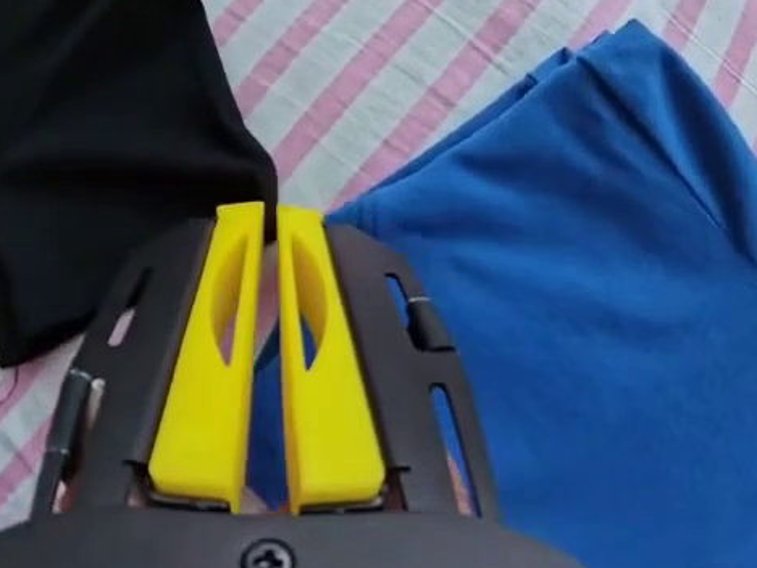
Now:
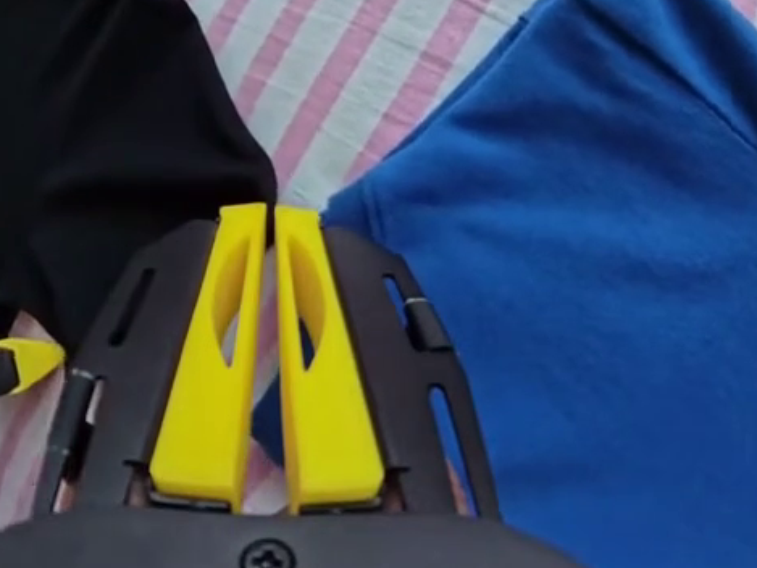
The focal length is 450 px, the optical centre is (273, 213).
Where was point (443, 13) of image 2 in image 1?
[454, 55]
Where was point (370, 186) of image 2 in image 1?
[369, 208]
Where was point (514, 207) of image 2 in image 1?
[501, 248]
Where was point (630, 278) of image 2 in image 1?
[597, 325]
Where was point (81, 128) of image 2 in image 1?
[59, 98]
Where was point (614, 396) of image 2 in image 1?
[572, 429]
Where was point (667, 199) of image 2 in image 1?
[637, 259]
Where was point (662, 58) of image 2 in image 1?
[652, 136]
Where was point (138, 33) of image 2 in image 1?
[139, 10]
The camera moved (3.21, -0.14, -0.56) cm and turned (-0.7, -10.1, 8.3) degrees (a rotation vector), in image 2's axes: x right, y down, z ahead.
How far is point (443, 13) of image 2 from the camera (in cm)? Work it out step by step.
Same point in image 1: (454, 55)
Lens distortion: too large to triangulate
Depth by eye ≈ 19.4 cm
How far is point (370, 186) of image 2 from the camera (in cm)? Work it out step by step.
Same point in image 1: (369, 208)
Lens distortion: small
Without the rotation = (369, 208) rotated by (0.7, 10.1, -8.3) degrees = (454, 182)
Parallax in x = 454 - 370 = 84 px
Pixels from centre = 454 - 273 = 181 px
Depth = (focal length · move right - pixels from centre · move ahead) / parallax = (450 · 3.21 - 181 · (-0.56)) / 84 = (1444.5 - (-101.36)) / 84 = 1545.86 / 84 = 18.4 cm
